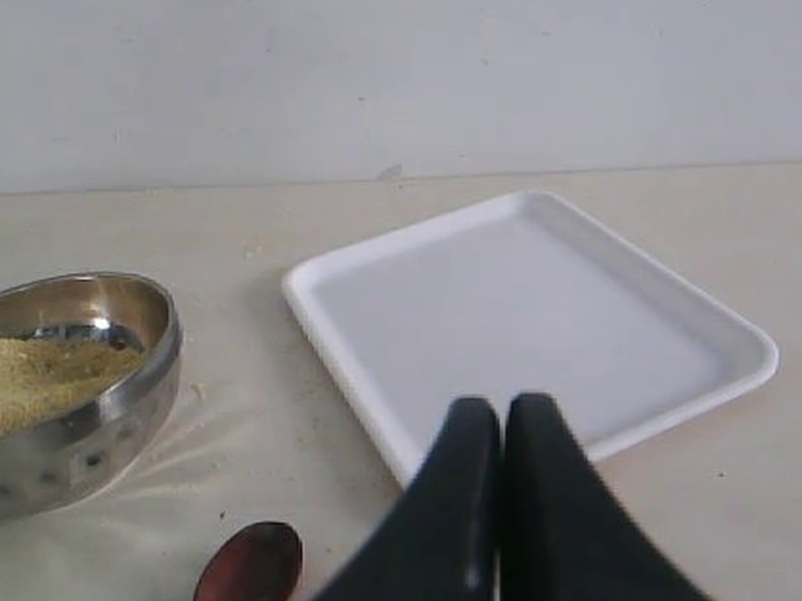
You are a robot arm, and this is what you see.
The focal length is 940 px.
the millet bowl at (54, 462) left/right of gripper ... left
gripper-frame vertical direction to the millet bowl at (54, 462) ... down
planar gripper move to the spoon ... left: 99 millimetres, down: 197 millimetres
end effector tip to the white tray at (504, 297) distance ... 432 millimetres
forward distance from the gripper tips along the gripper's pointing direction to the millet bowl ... 239 millimetres
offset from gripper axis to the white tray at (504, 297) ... right: 4 millimetres, down: 169 millimetres
